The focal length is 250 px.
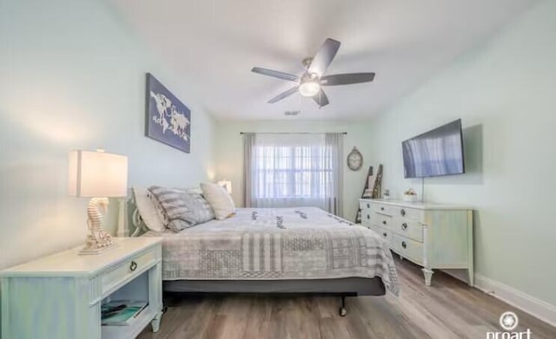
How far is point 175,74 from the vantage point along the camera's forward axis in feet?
9.79

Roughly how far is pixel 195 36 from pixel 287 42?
0.83 m

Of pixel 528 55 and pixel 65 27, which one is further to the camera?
pixel 528 55

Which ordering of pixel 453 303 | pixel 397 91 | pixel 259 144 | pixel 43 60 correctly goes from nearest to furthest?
pixel 43 60
pixel 453 303
pixel 397 91
pixel 259 144

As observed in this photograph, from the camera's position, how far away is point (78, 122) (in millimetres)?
1581

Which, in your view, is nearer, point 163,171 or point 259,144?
point 163,171

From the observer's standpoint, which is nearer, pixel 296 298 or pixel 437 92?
pixel 296 298

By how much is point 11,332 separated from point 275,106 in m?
3.77

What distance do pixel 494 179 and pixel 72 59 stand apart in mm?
3435

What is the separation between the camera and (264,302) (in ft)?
6.84

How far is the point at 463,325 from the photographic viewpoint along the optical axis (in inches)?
68.6

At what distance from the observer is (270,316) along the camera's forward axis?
185 cm

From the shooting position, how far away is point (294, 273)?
6.18ft

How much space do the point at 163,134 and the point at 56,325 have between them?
6.40ft

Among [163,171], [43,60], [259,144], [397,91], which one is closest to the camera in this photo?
[43,60]

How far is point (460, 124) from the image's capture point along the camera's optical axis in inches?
100

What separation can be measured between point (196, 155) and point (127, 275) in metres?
2.75

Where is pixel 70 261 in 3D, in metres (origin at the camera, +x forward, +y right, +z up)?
(1.19, -0.99, -0.44)

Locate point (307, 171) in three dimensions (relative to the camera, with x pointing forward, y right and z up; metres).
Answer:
(5.13, 0.60, -0.04)

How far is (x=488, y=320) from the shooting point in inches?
71.4

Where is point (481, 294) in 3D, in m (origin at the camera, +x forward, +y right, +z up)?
(2.26, 1.85, -1.14)

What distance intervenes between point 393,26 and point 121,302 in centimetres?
297

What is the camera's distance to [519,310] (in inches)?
76.5
